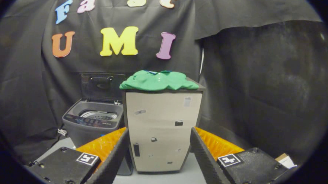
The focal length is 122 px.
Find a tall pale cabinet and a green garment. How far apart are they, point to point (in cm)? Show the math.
Tall pale cabinet: at (161, 130), depth ≈ 61.4 cm
Green garment: at (159, 80), depth ≈ 59.1 cm
Gap in the image plane ≈ 30.1 cm
Depth gap = 61.4 − 59.1 = 2.3 cm
Total distance = √(gap in the image plane² + depth gap²) = √(30.1² + 2.3²) = 30.2 cm
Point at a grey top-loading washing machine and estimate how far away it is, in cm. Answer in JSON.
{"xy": [93, 122], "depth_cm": 56.7}
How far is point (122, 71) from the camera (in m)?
1.10
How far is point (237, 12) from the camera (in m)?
0.46
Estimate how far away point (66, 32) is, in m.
0.85
